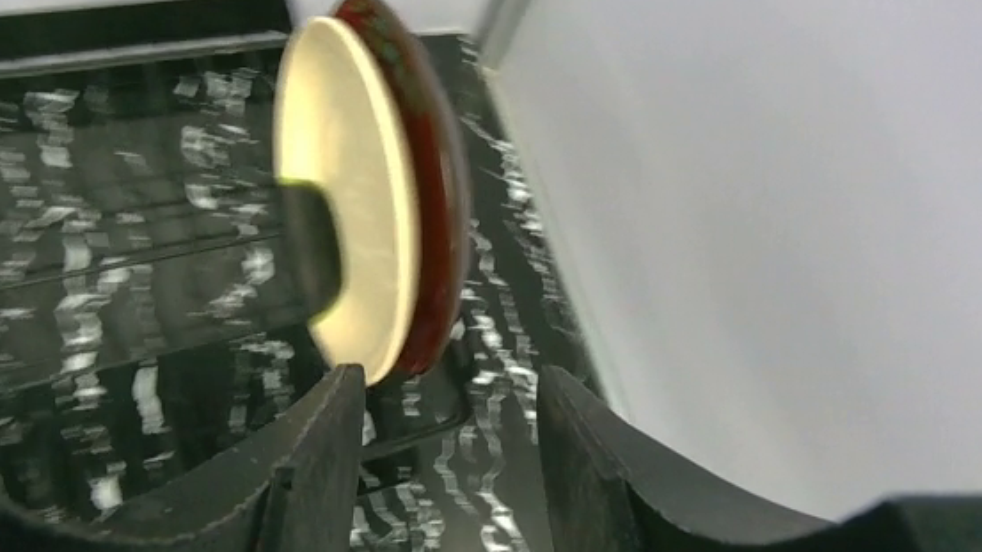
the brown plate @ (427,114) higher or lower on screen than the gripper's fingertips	Higher.
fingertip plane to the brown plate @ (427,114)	10.7 cm.
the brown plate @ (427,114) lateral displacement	0.7 cm left.
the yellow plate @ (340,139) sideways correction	5.0 cm left.
